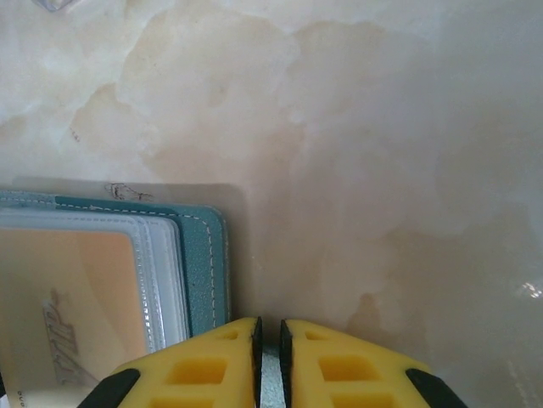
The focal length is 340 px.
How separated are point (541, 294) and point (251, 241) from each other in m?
0.067

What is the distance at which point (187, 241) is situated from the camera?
0.085 meters

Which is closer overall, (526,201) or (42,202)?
(526,201)

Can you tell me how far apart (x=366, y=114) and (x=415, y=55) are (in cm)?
1.5

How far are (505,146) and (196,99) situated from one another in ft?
0.230

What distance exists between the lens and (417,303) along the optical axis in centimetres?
7.9

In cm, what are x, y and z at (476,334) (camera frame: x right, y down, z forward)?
(4.8, 3.0, 7.7)

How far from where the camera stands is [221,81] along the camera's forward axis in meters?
0.081

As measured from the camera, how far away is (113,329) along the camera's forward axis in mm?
96

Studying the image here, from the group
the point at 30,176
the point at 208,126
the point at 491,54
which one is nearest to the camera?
the point at 491,54

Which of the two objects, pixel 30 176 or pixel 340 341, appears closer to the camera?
pixel 340 341

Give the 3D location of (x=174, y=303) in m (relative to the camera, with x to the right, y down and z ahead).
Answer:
(-0.026, 0.026, 0.089)

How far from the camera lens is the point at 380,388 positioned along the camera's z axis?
5.8cm

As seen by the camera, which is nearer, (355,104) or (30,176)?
(355,104)

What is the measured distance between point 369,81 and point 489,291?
54 millimetres

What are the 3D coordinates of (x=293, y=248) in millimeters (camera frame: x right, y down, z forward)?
(6, 10, 86)

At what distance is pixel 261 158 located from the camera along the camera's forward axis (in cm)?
8.3

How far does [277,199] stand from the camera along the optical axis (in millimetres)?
84

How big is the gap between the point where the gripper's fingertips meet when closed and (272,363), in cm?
0.9

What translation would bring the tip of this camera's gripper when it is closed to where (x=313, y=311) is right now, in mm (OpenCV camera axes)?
(10, -8, -5)

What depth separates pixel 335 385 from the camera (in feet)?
0.193

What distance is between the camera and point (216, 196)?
0.089 m

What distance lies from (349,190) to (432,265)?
25mm

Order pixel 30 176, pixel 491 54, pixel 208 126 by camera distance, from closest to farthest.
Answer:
pixel 491 54 → pixel 208 126 → pixel 30 176

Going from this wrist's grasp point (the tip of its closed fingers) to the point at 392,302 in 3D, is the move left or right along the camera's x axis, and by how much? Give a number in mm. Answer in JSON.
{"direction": "right", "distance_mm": 29}

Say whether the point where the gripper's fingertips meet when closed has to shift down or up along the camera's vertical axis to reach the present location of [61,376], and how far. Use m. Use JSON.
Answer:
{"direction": "down", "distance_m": 0.019}

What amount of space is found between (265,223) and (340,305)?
0.093 feet
